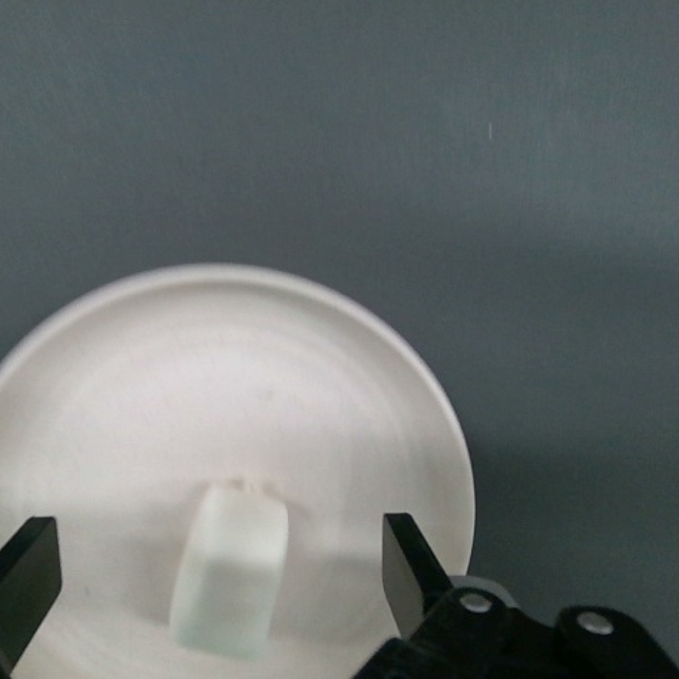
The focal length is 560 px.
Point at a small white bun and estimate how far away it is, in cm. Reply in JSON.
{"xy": [229, 569], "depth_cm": 21.1}
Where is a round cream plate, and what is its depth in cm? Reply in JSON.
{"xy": [155, 363], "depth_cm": 22.5}
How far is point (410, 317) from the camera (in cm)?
23.2
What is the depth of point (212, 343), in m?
0.225
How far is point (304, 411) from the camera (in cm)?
23.0
